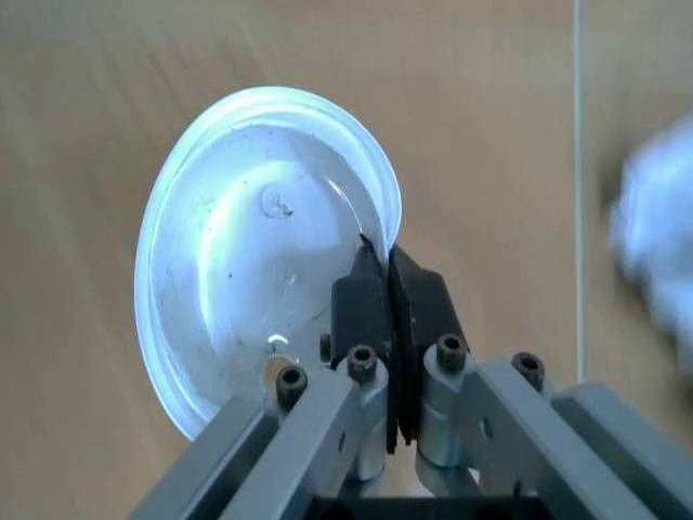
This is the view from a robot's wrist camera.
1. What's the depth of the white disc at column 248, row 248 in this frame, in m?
0.162 m
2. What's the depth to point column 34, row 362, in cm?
19.5 cm
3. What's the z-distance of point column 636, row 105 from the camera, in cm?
18.6 cm
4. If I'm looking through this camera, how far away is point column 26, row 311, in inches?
7.8 in
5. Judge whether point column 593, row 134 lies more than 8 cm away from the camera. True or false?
true
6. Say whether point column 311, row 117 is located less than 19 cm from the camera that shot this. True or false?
true
